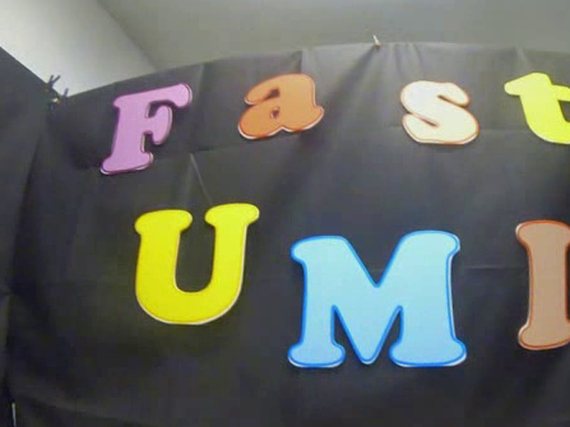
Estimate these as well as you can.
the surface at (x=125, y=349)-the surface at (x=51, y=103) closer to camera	the surface at (x=125, y=349)
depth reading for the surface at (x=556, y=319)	0.738 meters
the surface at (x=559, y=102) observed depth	0.949 meters
